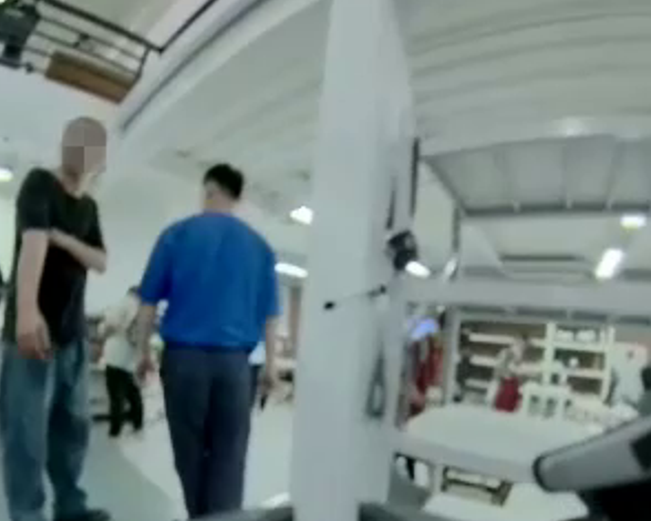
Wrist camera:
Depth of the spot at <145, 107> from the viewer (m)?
2.428 m
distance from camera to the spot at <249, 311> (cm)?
122.5 cm
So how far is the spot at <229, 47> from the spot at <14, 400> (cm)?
191.7 cm
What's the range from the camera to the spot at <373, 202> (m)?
0.934 m
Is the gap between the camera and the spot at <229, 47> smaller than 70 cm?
nope
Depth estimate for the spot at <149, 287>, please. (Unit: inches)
45.0 in
